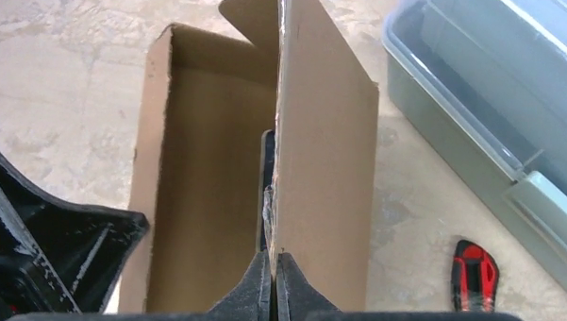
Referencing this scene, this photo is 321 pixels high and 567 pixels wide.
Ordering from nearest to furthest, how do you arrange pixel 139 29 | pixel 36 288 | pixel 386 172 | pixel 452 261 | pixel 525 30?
pixel 36 288 → pixel 525 30 → pixel 452 261 → pixel 386 172 → pixel 139 29

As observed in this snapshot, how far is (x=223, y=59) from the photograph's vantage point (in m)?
0.305

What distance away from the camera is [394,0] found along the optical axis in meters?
0.492

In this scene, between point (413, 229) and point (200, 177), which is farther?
point (413, 229)

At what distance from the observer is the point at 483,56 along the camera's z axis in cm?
28.5

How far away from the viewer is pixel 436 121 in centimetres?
36.3

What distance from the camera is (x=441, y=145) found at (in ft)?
1.285

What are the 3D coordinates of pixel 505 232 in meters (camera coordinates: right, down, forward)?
(0.213, 0.070, 0.391)

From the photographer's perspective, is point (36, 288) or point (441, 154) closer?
point (36, 288)

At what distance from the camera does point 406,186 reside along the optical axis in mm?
418

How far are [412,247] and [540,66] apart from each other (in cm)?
21.0

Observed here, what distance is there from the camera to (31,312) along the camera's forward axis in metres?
0.176

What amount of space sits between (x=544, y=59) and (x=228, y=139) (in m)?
0.225

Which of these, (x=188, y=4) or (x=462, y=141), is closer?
(x=462, y=141)

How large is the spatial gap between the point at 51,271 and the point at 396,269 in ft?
1.019

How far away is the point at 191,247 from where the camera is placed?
306mm

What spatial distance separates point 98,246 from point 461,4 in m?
0.268

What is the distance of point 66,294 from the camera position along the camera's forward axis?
0.576ft

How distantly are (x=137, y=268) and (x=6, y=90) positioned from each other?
39.1 cm

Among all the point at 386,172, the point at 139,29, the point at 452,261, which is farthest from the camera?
the point at 139,29

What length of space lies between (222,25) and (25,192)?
1.286ft

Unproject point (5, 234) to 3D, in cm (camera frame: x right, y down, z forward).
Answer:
(-11.1, 3.0, 16.0)

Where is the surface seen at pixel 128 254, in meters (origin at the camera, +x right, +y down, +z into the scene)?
(-0.088, 0.053, 0.228)
